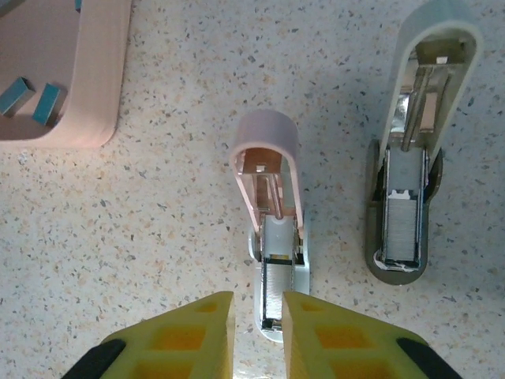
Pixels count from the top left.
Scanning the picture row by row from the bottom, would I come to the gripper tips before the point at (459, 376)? No.
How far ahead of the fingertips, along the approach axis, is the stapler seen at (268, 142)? Around 2.5 centimetres.
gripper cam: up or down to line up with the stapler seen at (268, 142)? Up.
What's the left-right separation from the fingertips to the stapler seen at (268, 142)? 0.3 centimetres right.
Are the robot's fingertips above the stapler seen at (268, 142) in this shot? No.
